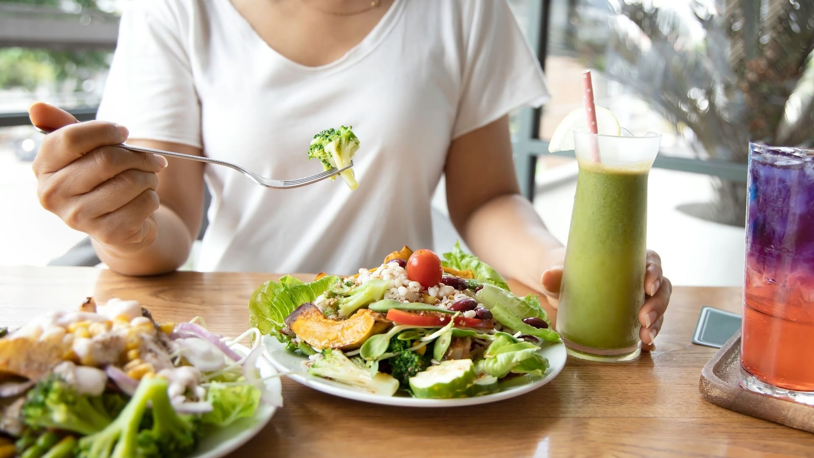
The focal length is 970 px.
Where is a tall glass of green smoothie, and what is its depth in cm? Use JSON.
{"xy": [607, 248], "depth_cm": 82.6}
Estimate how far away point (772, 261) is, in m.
0.733
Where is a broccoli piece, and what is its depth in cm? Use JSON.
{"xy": [65, 408], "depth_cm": 58.2}
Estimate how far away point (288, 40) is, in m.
1.193
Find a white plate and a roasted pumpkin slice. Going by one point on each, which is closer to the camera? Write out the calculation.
White plate: pixel (405, 399), depth ≈ 68.7 cm
Roasted pumpkin slice: pixel (335, 328), depth ≈ 76.2 cm
Comparison: 68.7 < 76.2
Closer: white plate
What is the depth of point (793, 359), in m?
0.737
